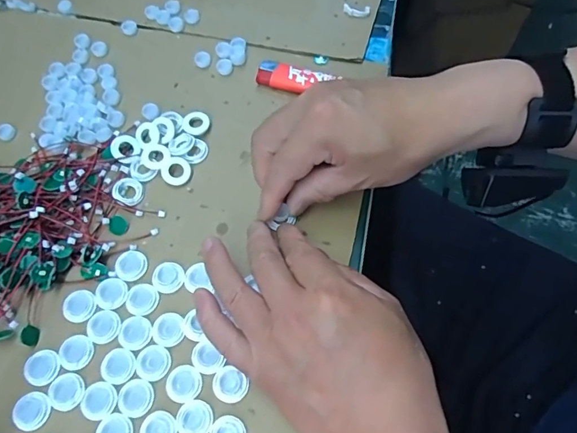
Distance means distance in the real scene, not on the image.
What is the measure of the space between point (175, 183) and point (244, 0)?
205 millimetres

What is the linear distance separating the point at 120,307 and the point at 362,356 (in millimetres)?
175

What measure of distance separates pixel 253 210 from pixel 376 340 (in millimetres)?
146

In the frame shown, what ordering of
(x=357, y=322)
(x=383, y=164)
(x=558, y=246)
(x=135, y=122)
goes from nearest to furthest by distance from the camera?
(x=357, y=322) < (x=383, y=164) < (x=135, y=122) < (x=558, y=246)

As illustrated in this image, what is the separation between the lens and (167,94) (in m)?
0.400

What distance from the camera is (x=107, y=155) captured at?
1.199 feet

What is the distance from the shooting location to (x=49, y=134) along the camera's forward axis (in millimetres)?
383

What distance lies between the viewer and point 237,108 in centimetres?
39.2

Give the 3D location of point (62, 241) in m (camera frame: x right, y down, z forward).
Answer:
(-0.165, 0.019, 0.328)

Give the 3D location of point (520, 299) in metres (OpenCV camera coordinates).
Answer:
(0.228, 0.082, 0.442)

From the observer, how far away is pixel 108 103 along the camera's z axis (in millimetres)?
395

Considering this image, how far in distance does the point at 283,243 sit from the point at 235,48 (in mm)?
204

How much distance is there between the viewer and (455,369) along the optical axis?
41.3 cm

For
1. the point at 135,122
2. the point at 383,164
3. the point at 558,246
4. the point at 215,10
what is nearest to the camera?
the point at 383,164

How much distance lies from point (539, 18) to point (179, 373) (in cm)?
153.4

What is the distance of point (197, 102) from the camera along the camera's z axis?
394 mm

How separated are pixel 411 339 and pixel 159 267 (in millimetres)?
182

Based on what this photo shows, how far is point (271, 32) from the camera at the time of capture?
1.372 ft

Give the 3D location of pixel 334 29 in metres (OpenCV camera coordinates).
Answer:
(0.043, -0.175, 0.422)

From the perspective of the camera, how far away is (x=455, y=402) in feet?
1.276

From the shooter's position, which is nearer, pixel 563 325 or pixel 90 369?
pixel 90 369

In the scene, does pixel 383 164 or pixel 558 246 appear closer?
pixel 383 164
